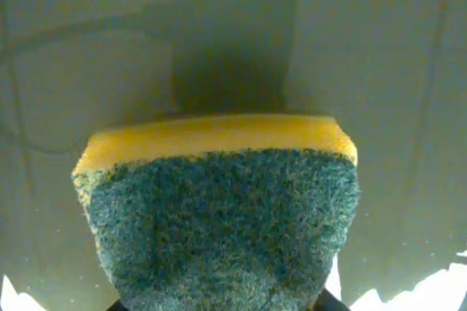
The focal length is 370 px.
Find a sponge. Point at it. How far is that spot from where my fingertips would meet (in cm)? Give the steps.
Where the fingertips would meet: pixel (225, 308), depth ≈ 9.5 cm
Sponge: pixel (219, 194), depth ≈ 6.7 cm
Forward = object depth - fingertip depth = 6.7 - 9.5 = -2.8 cm
Right of the fingertips ≈ -0.1 cm
Down from the fingertips ≈ -3.1 cm
Distance = √(forward² + right² + down²) = √((-2.8)² + (-0.1)² + (-3.1)²) = 4.2 cm
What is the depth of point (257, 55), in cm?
8.3
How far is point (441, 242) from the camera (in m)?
0.101
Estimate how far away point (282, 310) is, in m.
0.076
